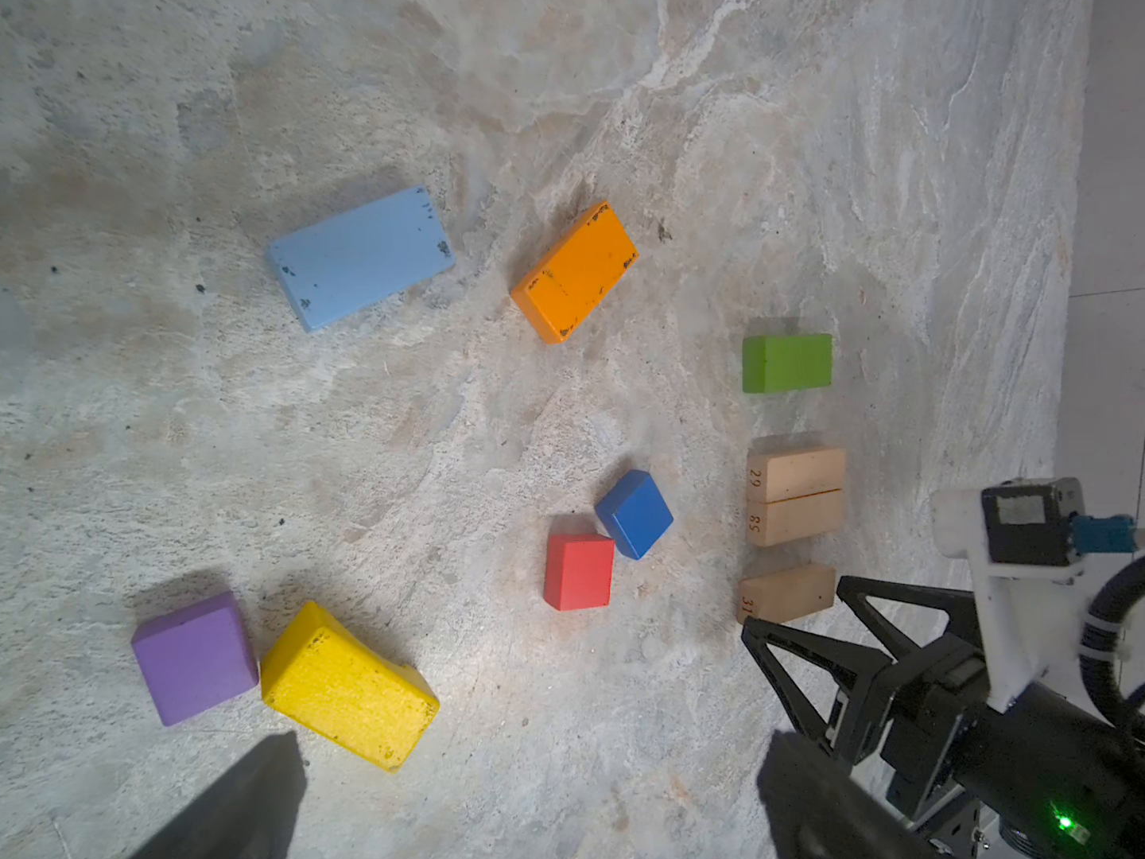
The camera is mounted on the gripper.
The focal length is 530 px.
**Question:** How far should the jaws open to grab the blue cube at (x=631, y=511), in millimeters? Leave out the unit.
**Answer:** 34

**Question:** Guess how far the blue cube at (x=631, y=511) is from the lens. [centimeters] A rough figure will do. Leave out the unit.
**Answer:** 26

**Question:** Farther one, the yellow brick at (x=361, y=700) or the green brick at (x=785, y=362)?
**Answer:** green brick

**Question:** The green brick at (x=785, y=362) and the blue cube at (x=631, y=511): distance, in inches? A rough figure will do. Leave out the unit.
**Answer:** 5

